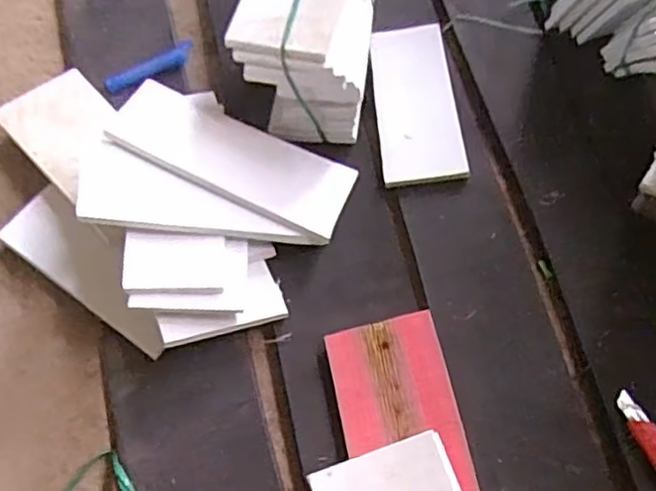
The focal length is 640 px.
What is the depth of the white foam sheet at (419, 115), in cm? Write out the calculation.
Endpoints: (406, 27), (428, 182)
Physical span ≈ 20.8 cm
Span in the image = √((428 - 406)² + (182 - 27)²) = 157 px
Depth = focal length · physical span / span in the image = 640 · 20.8 / 157 = 84.8 cm
